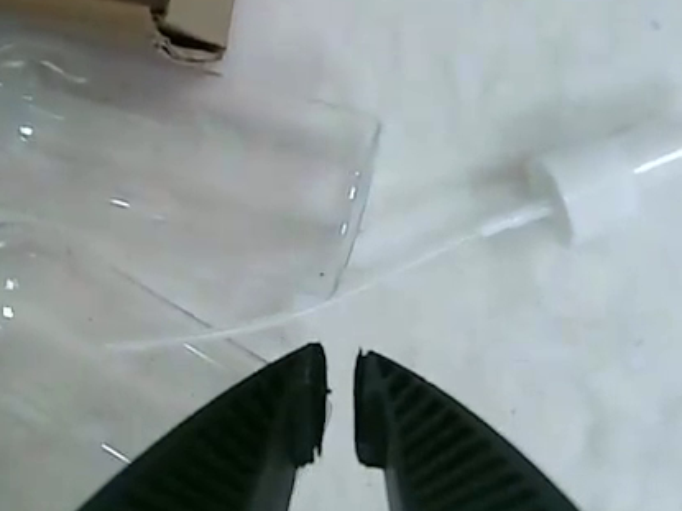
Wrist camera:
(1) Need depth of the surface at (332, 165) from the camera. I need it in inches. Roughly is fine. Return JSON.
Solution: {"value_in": 8}
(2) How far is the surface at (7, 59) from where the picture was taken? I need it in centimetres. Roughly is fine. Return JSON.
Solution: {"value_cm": 19}
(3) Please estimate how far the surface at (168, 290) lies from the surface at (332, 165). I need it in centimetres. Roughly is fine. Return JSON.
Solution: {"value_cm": 5}
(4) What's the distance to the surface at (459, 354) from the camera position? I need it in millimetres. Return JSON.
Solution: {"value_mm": 198}
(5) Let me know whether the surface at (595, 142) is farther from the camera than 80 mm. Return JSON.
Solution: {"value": true}
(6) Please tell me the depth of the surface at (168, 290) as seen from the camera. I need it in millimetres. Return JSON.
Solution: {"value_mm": 197}
